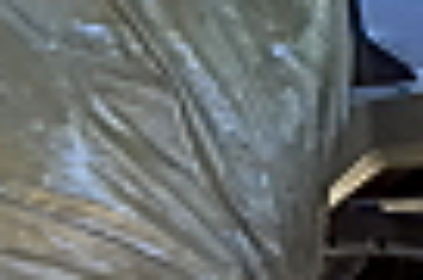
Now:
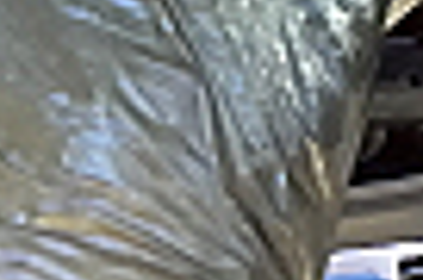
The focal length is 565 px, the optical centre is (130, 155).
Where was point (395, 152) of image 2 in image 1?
[376, 274]
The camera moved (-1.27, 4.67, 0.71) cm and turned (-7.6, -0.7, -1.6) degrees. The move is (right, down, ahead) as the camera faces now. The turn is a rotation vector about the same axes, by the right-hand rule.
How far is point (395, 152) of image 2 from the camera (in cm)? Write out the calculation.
In image 1: (376, 274)
Lens distortion: small
Corrected for the turn = (376, 274) rotated by (7.6, 0.7, 1.6) degrees = (377, 205)
Disparity in y = 205 - 152 = 53 px
Pixels from centre = 205 - 155 = 50 px
Depth = (focal length * move down - pixels from centre * move ahead) / disparity = (565 * 4.67 - 50 * 0.71) / 53 = (2638.55 - 35.5) / 53 = 2603.05 / 53 = 49.1 cm
